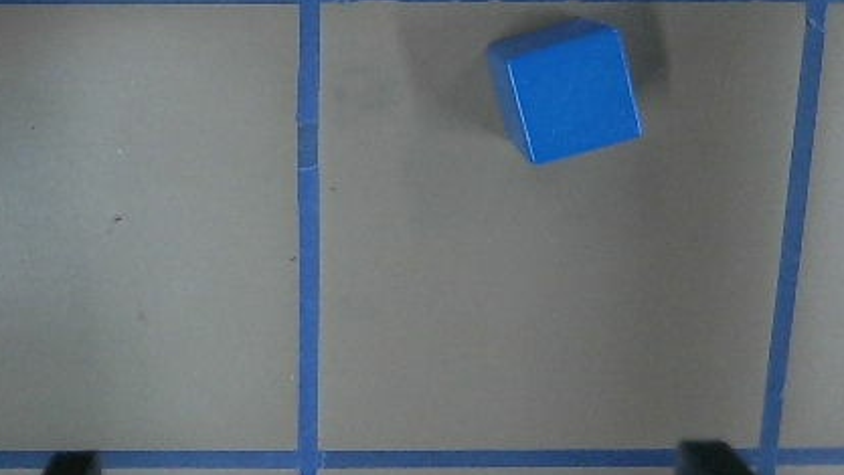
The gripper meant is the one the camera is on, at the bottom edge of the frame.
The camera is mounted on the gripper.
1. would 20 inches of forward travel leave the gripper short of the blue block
no
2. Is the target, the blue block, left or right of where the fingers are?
right
